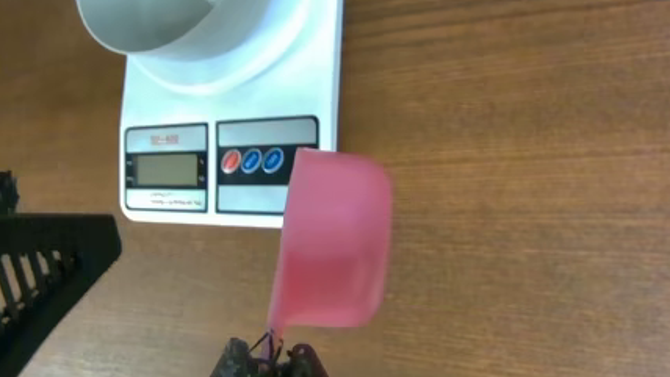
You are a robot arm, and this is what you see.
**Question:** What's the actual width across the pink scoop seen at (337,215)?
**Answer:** about 2.3 centimeters

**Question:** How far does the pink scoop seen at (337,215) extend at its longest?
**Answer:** about 3.7 centimeters

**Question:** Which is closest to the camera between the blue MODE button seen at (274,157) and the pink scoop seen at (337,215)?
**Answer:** the pink scoop

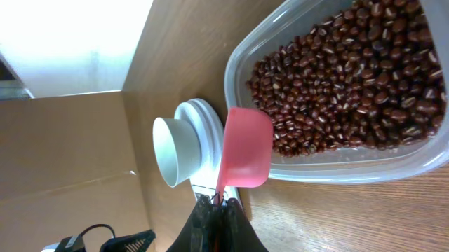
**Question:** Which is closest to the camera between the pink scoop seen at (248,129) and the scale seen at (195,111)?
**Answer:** the pink scoop

